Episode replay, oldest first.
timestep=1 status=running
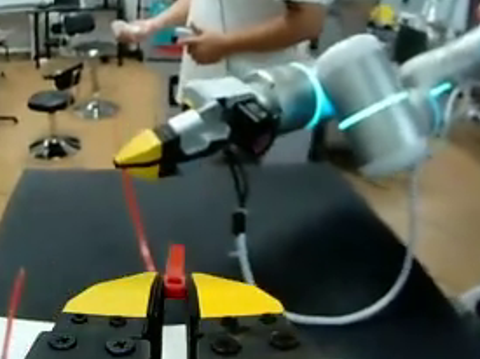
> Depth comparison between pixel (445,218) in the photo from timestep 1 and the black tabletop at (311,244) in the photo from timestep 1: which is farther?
Pixel (445,218) in the photo from timestep 1.
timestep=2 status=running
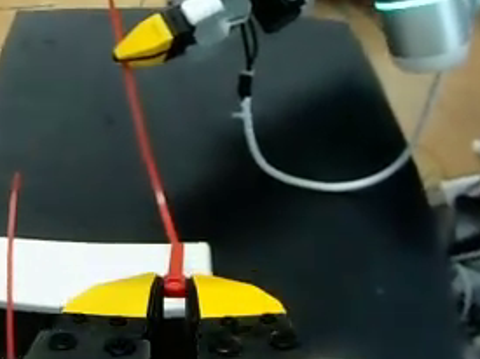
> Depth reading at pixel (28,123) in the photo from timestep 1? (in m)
About 2.55 m.
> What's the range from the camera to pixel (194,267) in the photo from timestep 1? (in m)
About 0.53 m.
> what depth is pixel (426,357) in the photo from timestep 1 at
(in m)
About 0.41 m.
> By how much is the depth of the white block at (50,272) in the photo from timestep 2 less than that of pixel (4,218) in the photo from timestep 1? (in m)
0.25 m.
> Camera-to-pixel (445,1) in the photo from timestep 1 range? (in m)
About 4.64 m.
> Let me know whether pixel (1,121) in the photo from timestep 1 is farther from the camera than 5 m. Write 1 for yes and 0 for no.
0
